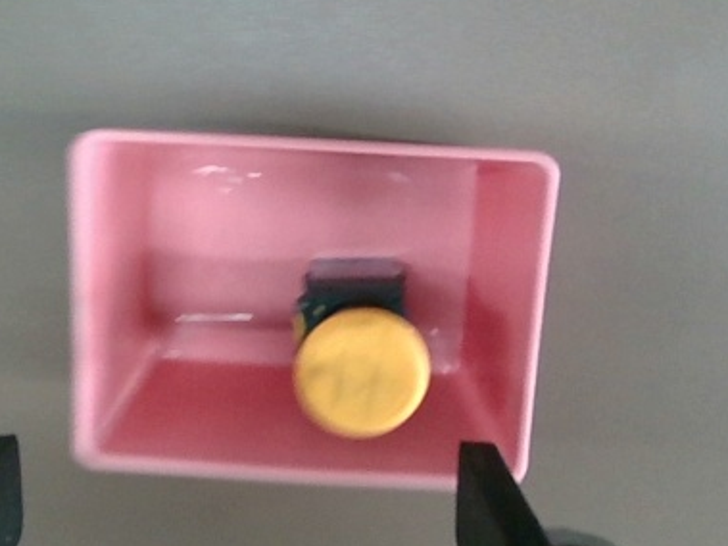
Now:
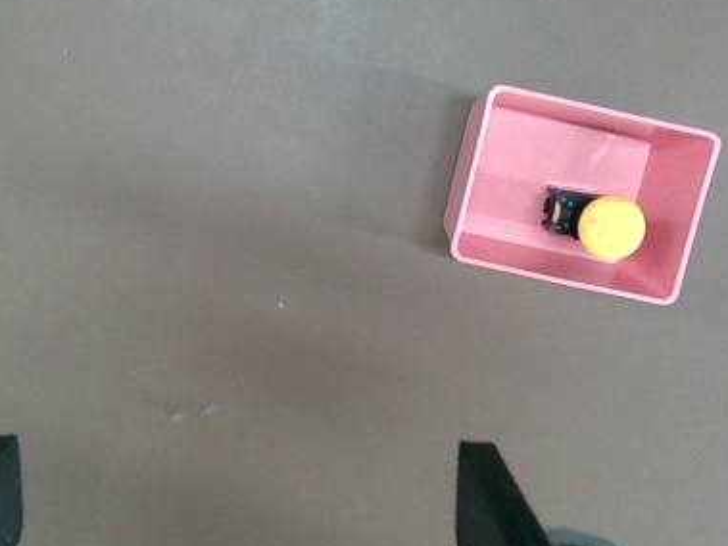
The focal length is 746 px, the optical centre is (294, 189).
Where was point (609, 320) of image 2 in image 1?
hidden
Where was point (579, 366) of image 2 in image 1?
[424, 537]
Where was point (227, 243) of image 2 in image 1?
out of view
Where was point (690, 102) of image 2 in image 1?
[538, 75]
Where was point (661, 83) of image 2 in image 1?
[479, 50]
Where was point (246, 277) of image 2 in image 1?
out of view
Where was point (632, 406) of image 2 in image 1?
out of view
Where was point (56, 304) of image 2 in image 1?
out of view
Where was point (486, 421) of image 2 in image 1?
out of view
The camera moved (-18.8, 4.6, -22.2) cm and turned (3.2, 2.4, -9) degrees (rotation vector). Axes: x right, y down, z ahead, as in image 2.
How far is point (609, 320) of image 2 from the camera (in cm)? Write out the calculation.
Match in image 1: hidden, so can't triangulate
Depth by eye ≈ 53.2 cm
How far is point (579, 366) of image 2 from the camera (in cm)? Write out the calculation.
Match in image 1: (424, 537)
Lens distortion: small
With the camera's turn undone = (424, 537) rotated by (-3.2, -2.4, 9) degrees = (335, 601)
Parallax in x = 335 − 579 = -244 px
Pixels from centre = 335 − 294 = 41 px
Depth = (focal length × move right − pixels from centre × move ahead) / parallax = (746 × (-18.8) − 41 × (-22.2)) / (-244) = (-14024.8 − (-910.2)) / (-244) = -13114.6 / (-244) = 53.7 cm
